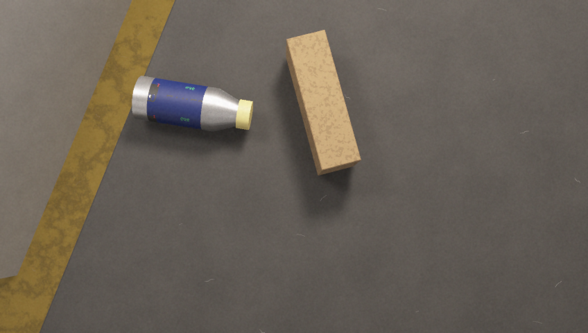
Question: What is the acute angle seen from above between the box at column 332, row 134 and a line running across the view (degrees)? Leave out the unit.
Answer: 75

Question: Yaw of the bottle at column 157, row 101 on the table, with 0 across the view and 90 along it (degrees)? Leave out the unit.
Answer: 9

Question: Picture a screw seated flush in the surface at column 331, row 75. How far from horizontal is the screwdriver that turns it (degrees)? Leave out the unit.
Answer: 90

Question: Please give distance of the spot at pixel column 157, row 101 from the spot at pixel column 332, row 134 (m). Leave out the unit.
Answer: 0.18

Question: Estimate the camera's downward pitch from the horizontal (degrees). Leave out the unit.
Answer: 84

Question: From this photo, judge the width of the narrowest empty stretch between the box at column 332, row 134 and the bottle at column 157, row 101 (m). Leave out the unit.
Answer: 0.05

